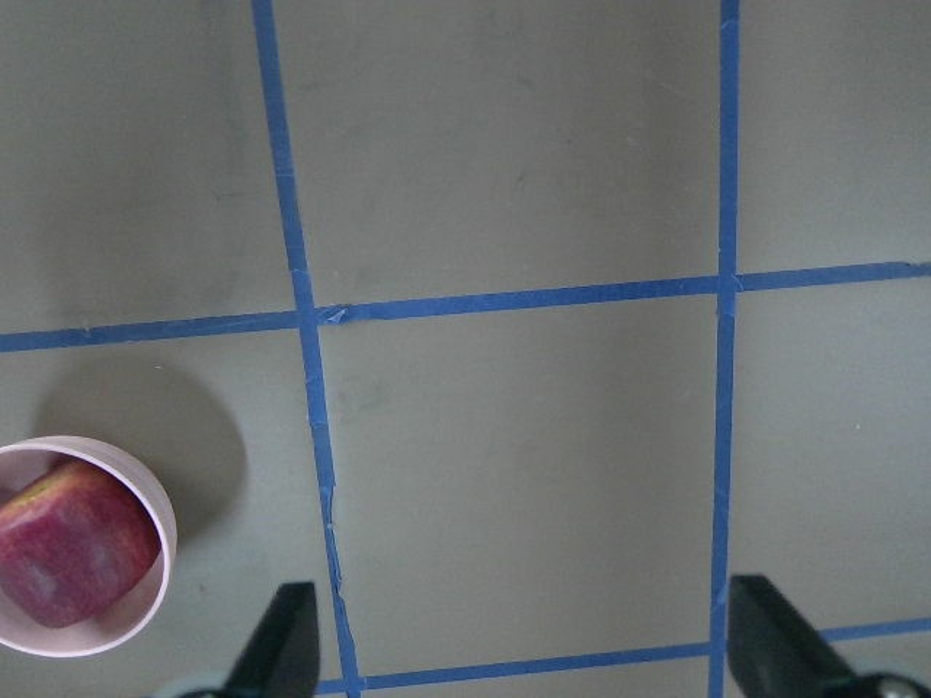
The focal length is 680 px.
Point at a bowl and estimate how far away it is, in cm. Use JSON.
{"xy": [147, 599], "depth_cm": 35.0}
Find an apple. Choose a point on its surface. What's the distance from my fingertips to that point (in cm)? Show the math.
Where the fingertips would meet: at (518, 594), depth ≈ 16.0 cm
Apple: at (79, 538), depth ≈ 32.3 cm
Forward = object depth - fingertip depth = 32.3 - 16.0 = 16.3 cm
Right of the fingertips ≈ -19.9 cm
Down from the fingertips ≈ 3.2 cm
Total distance = √(forward² + right² + down²) = √(16.3² + (-19.9)² + 3.2²) = 25.9 cm
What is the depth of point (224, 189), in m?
0.351
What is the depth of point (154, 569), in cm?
35.4
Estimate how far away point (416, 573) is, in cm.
40.9
